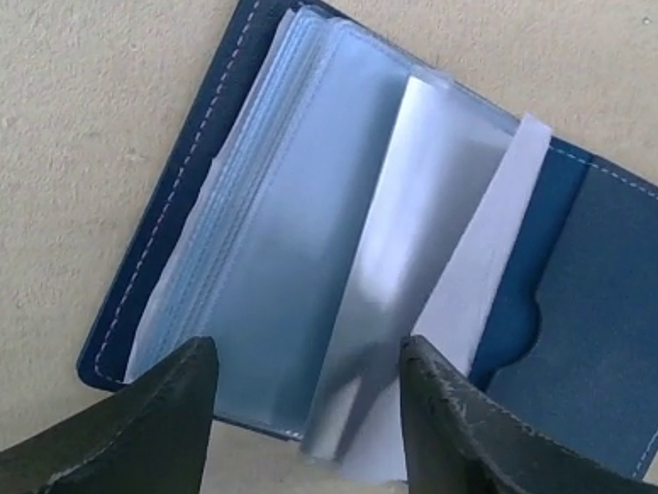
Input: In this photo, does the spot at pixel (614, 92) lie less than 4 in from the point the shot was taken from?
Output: No
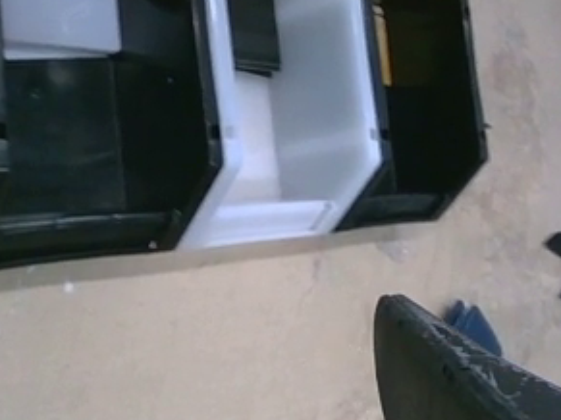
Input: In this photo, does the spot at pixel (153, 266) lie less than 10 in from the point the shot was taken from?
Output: No
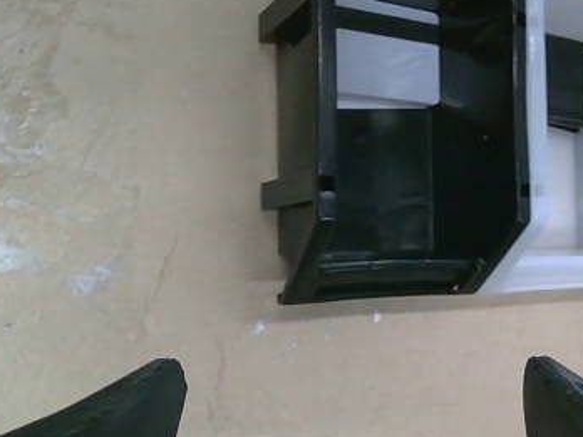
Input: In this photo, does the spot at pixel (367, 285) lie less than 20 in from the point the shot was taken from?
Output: Yes
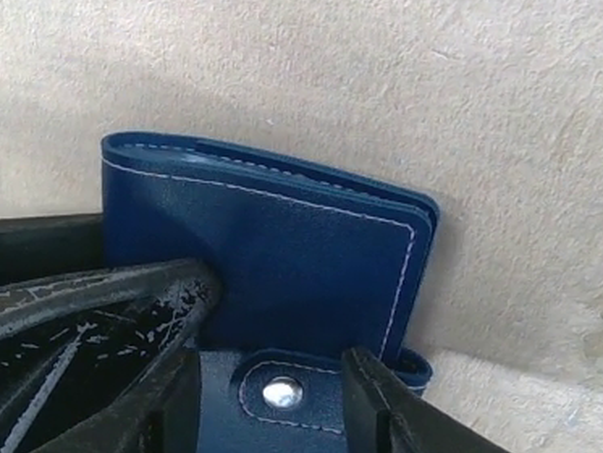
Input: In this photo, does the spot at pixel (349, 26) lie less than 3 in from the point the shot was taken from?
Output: No
